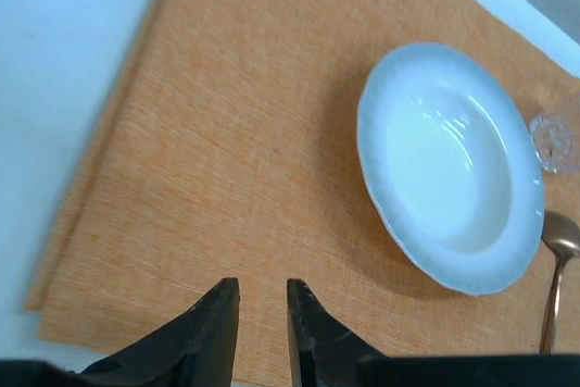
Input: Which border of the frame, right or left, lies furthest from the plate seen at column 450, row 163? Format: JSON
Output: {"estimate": "left"}
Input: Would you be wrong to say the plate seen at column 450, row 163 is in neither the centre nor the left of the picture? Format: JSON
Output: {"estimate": "no"}
